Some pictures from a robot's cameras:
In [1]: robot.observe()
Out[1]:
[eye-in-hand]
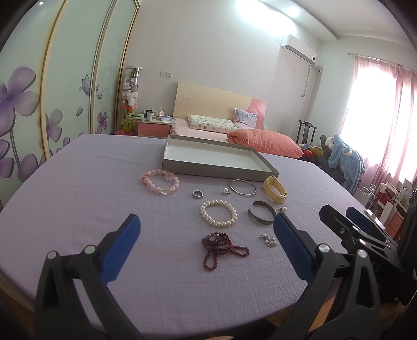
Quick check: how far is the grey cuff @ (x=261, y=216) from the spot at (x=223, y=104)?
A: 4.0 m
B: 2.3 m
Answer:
B: 2.3 m
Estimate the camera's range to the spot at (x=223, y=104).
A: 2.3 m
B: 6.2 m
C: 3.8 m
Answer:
A: 2.3 m
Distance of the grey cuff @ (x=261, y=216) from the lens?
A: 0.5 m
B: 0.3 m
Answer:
B: 0.3 m
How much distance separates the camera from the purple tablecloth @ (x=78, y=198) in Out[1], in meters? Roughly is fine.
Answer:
0.2 m.
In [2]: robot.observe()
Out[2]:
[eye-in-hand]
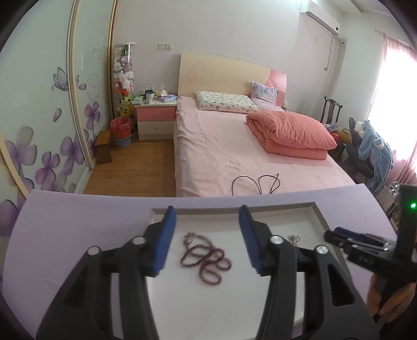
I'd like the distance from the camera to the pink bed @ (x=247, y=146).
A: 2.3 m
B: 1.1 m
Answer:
B: 1.1 m
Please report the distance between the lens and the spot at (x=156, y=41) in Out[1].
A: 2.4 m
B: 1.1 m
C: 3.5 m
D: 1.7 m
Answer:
D: 1.7 m
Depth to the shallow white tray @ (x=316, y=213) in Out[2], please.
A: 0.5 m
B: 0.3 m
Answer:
B: 0.3 m
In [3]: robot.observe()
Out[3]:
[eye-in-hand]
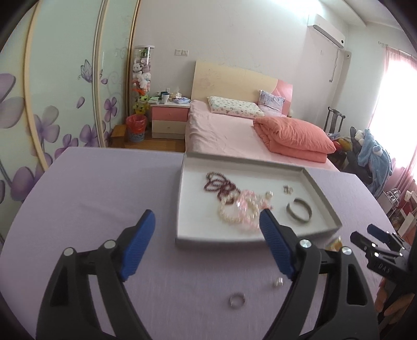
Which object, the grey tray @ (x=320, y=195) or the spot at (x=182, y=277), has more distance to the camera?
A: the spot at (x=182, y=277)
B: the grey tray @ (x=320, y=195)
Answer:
B: the grey tray @ (x=320, y=195)
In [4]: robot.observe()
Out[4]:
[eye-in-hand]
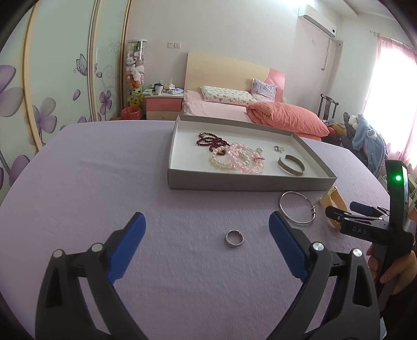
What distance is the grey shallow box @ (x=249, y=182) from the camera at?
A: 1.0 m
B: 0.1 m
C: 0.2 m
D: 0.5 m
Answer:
C: 0.2 m
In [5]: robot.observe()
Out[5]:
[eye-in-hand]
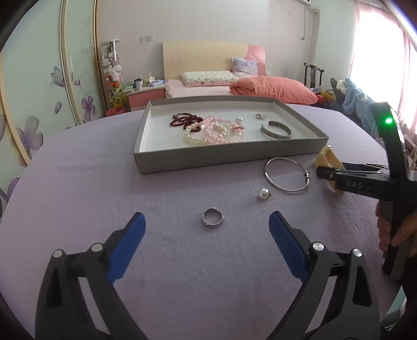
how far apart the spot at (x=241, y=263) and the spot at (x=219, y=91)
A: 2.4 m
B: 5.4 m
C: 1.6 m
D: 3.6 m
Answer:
C: 1.6 m
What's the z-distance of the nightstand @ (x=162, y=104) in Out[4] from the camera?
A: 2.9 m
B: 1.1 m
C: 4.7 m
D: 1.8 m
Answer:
D: 1.8 m
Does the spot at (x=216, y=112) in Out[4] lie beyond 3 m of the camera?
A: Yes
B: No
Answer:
B: No
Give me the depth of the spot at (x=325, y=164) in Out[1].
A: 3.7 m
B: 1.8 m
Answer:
B: 1.8 m
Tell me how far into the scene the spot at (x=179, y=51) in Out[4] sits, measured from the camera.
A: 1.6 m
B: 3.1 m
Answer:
A: 1.6 m
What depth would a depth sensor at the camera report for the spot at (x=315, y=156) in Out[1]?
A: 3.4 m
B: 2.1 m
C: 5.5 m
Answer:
B: 2.1 m
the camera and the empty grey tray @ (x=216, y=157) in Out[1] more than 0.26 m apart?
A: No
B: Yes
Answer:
B: Yes
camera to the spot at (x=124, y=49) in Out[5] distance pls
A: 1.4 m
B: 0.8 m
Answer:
A: 1.4 m
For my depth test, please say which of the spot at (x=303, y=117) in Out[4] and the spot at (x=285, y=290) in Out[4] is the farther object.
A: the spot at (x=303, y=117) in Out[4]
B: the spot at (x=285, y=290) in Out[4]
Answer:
A: the spot at (x=303, y=117) in Out[4]
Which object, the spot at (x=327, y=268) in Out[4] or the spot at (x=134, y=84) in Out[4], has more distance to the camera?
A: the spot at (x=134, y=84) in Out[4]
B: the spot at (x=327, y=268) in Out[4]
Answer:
A: the spot at (x=134, y=84) in Out[4]
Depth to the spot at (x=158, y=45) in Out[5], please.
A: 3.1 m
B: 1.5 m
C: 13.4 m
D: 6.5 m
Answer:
B: 1.5 m
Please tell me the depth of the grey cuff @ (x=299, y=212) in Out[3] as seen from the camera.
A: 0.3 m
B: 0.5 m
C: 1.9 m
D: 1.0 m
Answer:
A: 0.3 m
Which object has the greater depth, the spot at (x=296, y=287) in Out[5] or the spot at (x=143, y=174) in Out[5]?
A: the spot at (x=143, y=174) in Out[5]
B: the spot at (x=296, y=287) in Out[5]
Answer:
A: the spot at (x=143, y=174) in Out[5]
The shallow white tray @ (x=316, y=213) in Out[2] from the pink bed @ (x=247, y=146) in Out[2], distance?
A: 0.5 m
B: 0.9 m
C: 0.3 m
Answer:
B: 0.9 m
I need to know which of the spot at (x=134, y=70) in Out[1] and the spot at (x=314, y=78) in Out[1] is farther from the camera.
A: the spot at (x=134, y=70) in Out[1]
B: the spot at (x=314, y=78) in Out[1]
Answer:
B: the spot at (x=314, y=78) in Out[1]
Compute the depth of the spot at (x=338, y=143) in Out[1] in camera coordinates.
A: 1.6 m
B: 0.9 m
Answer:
A: 1.6 m
